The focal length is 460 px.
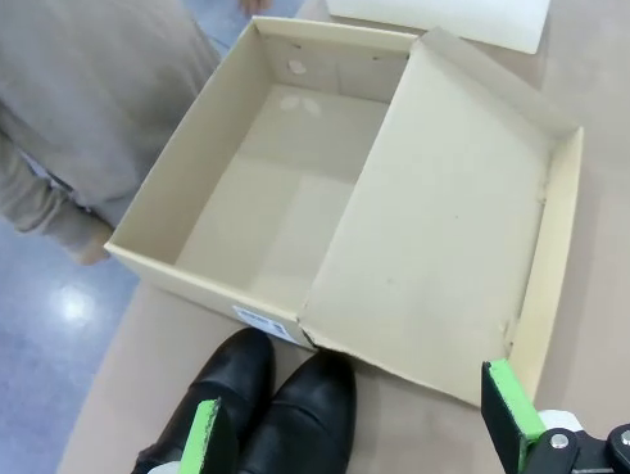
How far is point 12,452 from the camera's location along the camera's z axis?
135.1 centimetres

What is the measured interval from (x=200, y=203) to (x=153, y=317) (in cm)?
14.8

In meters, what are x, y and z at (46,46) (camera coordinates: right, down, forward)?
(-0.291, -0.208, 0.417)

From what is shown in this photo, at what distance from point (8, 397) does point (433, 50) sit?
1.833 meters

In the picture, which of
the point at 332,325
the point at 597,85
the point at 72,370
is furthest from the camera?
the point at 72,370

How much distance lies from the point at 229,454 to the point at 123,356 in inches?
16.99

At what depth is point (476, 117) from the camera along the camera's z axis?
0.484 m

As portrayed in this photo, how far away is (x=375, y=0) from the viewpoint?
0.623 m

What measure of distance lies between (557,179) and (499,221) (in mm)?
101

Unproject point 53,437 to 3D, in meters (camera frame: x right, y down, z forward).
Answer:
(-0.934, 0.693, 1.353)

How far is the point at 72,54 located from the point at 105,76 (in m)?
0.057

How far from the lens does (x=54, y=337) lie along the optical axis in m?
1.527

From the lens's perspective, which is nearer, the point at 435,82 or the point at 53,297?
the point at 435,82

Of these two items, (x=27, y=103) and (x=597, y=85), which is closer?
(x=27, y=103)

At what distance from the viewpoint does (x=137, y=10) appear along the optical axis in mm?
494

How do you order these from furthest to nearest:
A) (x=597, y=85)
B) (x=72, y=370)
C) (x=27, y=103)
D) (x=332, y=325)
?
(x=72, y=370) → (x=597, y=85) → (x=27, y=103) → (x=332, y=325)

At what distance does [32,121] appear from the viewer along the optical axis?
46.9cm

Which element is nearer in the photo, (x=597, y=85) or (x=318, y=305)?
(x=318, y=305)

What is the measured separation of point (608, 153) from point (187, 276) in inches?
20.31

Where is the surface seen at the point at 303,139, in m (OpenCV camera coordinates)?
(-0.015, -0.125, 0.585)

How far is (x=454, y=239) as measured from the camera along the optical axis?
0.432 meters

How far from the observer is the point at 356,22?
2.202ft

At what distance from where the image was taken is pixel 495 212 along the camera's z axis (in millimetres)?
468
